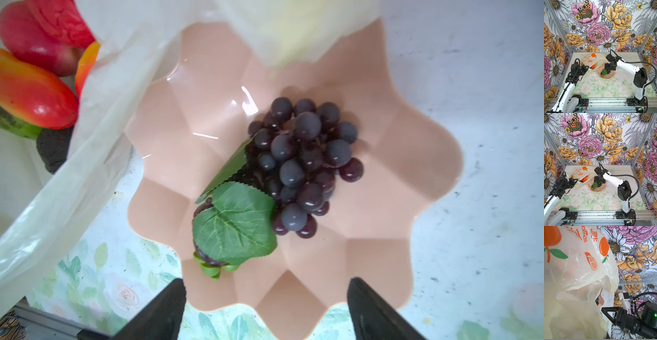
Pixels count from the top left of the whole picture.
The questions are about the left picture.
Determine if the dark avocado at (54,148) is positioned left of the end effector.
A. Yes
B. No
A
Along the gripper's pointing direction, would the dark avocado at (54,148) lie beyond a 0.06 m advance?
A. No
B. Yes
B
